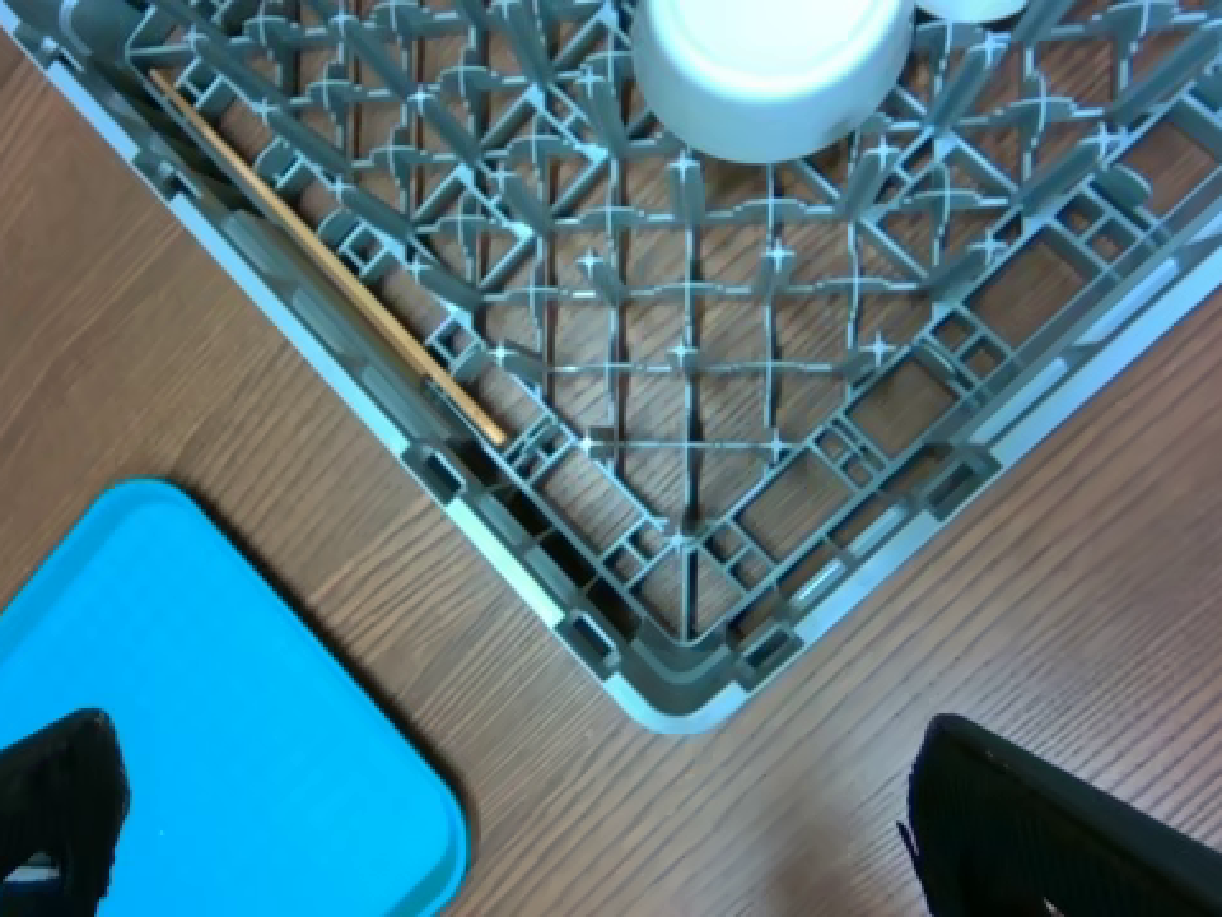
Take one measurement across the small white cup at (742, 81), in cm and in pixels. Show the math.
Actual span ≈ 10.2 cm
Endpoints: (640, 81), (894, 81)
Span in pixels = 894 - 640 = 254 px
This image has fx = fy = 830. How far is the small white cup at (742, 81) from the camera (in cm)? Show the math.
Distance = focal length × actual span / span in pixels = 830 × 10.2 / 254 = 33.3 cm
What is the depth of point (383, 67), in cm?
40.1
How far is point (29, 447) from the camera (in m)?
0.516
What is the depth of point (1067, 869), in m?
0.069
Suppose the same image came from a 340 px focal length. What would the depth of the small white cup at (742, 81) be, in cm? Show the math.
Distance = focal length × actual span / span in pixels = 340 × 10.2 / 254 = 13.7 cm
